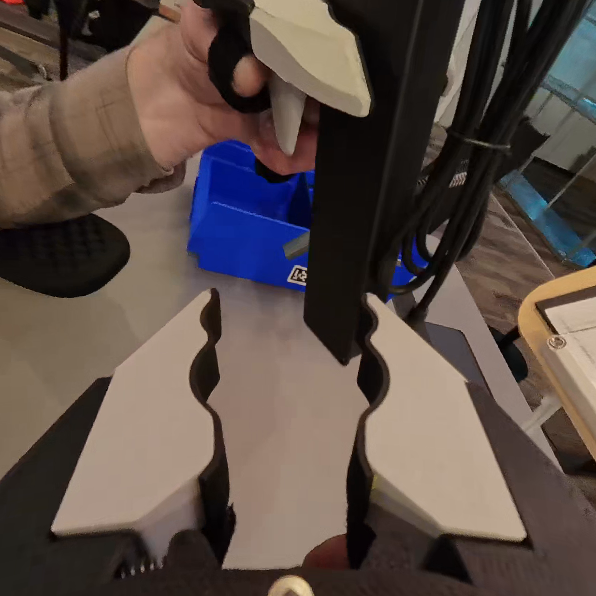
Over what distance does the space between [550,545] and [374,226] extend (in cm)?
12.3

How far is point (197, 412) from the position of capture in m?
0.08

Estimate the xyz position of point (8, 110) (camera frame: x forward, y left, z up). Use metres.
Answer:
(0.326, 0.235, 0.149)

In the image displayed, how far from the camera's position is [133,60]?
27.9 centimetres

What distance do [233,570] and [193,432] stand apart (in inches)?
1.21

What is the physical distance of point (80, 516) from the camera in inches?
2.32

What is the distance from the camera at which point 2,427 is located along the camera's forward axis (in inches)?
11.01

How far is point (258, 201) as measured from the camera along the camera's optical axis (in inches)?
25.08

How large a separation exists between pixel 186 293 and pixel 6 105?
222mm

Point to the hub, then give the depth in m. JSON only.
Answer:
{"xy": [371, 122], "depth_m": 0.146}

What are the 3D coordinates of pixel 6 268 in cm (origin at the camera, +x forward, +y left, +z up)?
(36.5, 27.7, 2.6)

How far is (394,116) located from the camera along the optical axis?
0.451ft

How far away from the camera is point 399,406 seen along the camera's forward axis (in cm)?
8.4

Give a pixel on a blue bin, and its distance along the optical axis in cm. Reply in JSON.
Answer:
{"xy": [241, 232], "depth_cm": 44.5}

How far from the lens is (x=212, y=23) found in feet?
0.62
